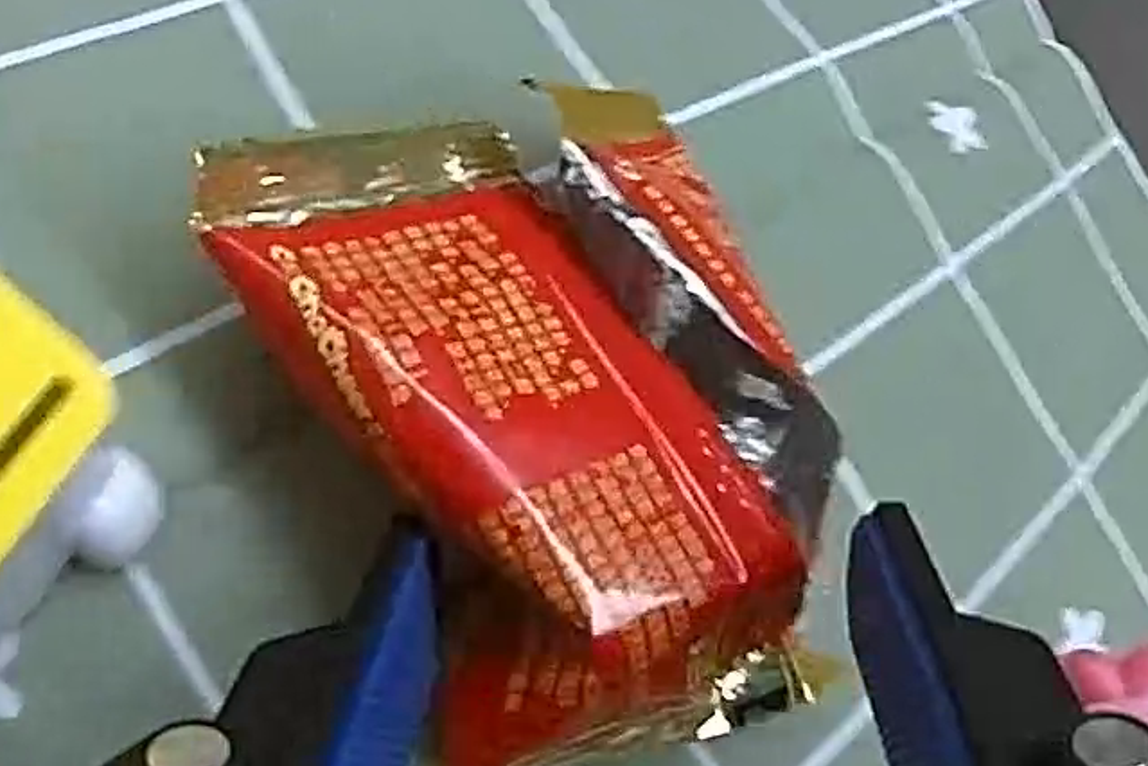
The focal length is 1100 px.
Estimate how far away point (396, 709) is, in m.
0.096
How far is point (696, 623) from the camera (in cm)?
11.3
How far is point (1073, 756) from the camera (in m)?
0.075
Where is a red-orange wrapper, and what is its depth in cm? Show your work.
Pixel: (405, 270)
Endpoints: (384, 132), (658, 738)
Apparent span = √((658 - 384)² + (738 - 132)²) = 665 px
True span ≈ 7.8 cm
Distance from the camera = focal length × true span / apparent span = 1100 × 7.8 / 665 = 12.9 cm
